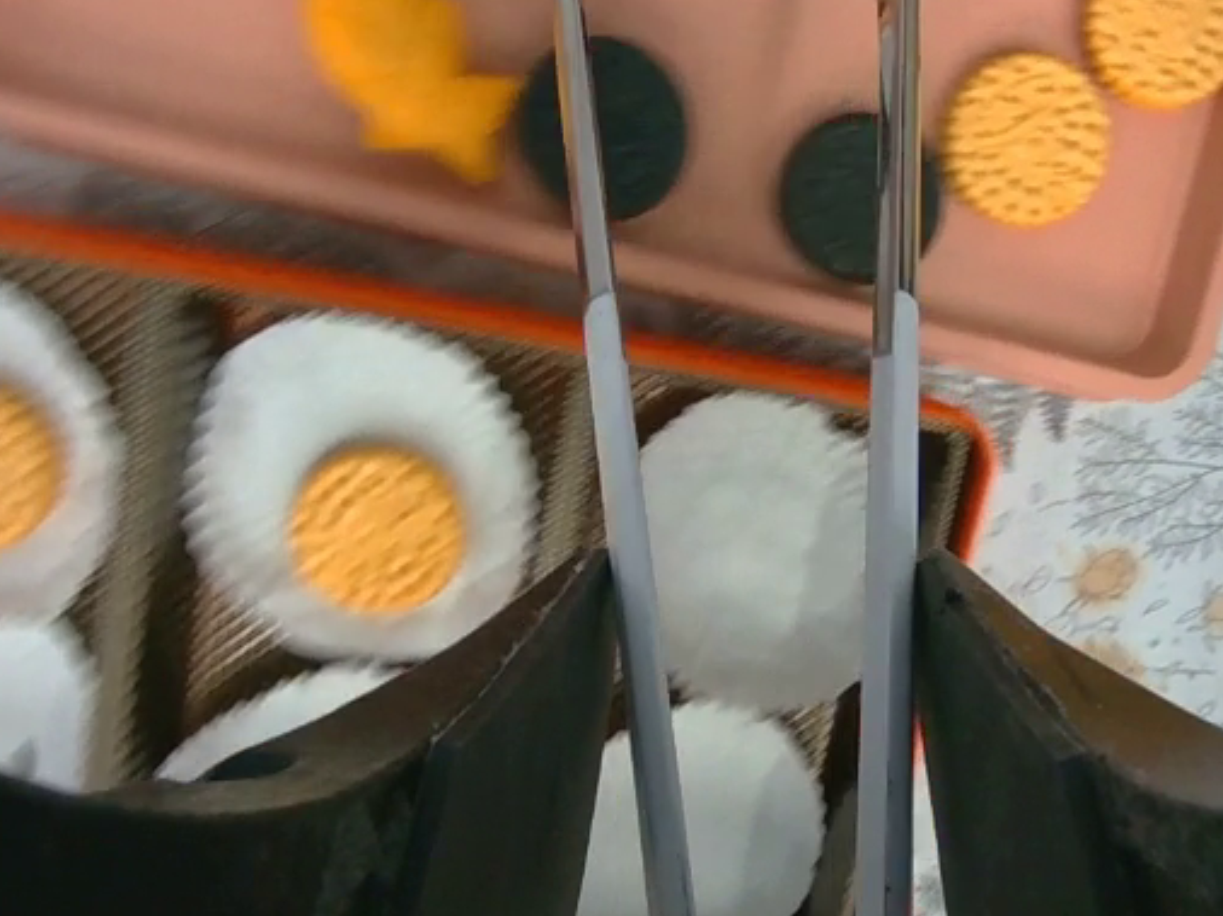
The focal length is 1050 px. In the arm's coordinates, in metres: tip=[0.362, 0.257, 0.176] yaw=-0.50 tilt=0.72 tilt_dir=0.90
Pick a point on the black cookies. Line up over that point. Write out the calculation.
Black cookies: pixel (839, 194)
Spot straight below the gripper: (688, 421)
Error right in the image ≈ 0.041 m
Error up in the image ≈ 0.062 m
Image right, in the arm's axes = (cos(yaw), sin(yaw)) = (cos(-0.50), sin(-0.50)) = (0.878, -0.479)
Image up, in the arm's axes = (-sin(yaw), cos(yaw)) = (0.479, 0.878)
Move = error right · image right + error up · image up = 0.041 · (0.878, -0.479) + 0.062 · (0.479, 0.878) = (0.066, 0.035) m
Goal = tip + move = (0.362, 0.257) + (0.066, 0.035) = (0.428, 0.292) m
Distance to move = √(0.066² + 0.035²) = 0.075 m
Lined up already (within 0.02 m)? 0.075 ≥ 0.02, so no
